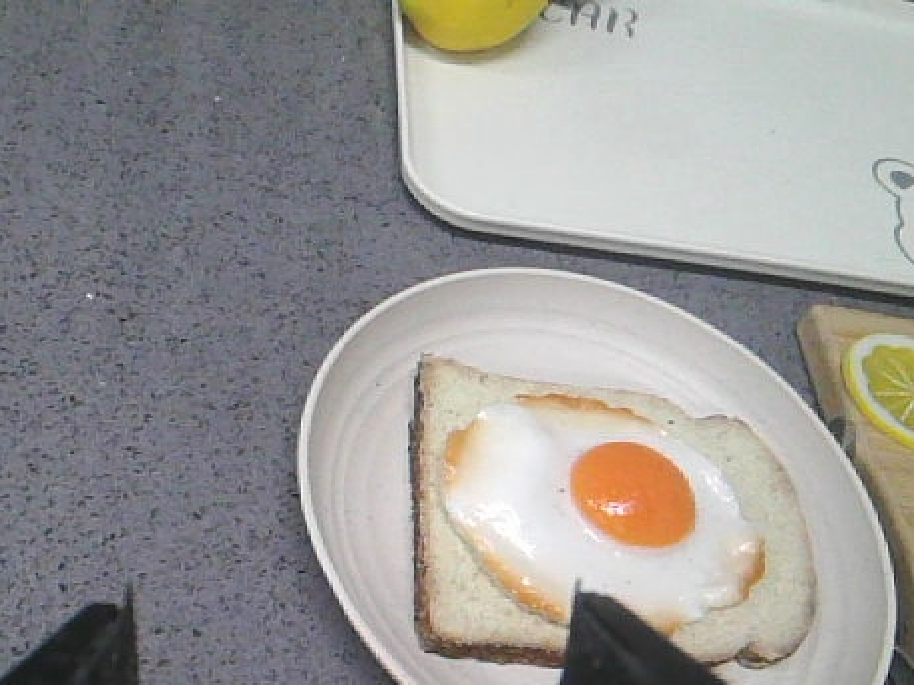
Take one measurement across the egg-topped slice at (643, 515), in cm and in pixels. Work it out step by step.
Actual size ≈ 10.6 cm
Edge pixels: (445, 497), (752, 526)
Size in pixels = sqrt((752 - 445)^2 + (526 - 497)^2) = 308 px
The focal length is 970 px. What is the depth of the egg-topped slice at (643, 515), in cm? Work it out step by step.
Distance from the camera = focal length * actual size / size in pixels = 970 * 10.6 / 308 = 33.4 cm
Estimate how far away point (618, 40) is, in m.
0.534
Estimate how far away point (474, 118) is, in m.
0.467
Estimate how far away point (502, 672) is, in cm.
29.6
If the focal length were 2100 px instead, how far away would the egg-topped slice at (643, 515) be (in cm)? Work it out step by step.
Distance from the camera = focal length * actual size / size in pixels = 2100 * 10.6 / 308 = 72.3 cm
